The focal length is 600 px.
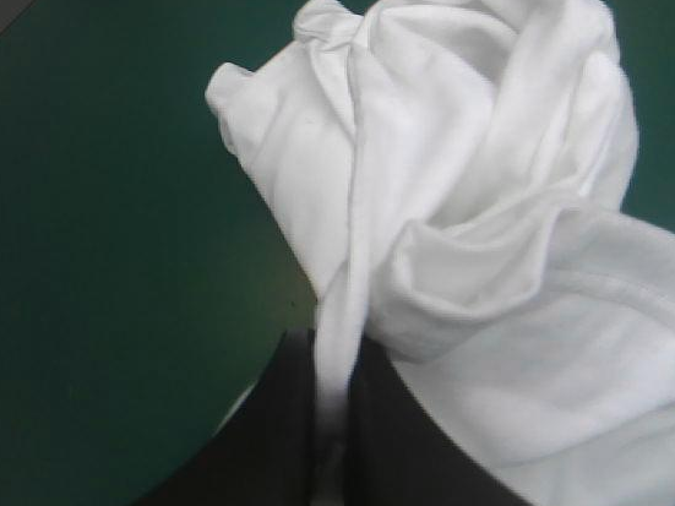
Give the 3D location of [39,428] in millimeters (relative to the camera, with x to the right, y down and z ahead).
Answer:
(-196, 115, 406)

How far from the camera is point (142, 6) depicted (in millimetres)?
497

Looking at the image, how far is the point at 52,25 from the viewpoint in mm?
540

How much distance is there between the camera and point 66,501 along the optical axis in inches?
14.95

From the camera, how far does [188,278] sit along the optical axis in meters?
0.40

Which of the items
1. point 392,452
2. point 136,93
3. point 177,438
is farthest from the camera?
point 136,93

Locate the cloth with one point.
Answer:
(473, 195)

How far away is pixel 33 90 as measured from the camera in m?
0.52

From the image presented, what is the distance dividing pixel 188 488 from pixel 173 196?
1.217 ft

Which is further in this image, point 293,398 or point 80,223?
point 80,223

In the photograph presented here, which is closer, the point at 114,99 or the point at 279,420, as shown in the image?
the point at 279,420

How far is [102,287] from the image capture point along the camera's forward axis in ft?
1.38

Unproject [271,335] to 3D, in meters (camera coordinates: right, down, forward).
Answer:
(-0.039, 0.048, 0.358)

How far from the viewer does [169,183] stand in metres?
0.43

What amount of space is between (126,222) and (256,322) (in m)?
0.14

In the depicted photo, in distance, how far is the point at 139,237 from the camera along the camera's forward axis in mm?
423

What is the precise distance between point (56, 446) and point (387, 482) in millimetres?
385

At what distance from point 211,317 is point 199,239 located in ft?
0.18
